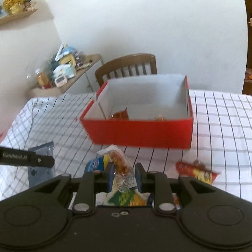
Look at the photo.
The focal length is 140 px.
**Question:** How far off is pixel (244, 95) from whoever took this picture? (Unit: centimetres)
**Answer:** 42.8 cm

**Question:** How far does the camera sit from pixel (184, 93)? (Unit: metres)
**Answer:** 0.448 m

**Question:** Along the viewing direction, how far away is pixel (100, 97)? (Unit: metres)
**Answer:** 0.453 m

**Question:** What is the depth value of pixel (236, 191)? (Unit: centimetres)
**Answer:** 22.2 cm

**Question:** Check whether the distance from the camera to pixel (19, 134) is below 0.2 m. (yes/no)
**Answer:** no

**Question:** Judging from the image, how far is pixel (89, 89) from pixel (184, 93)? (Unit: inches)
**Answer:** 30.4 in

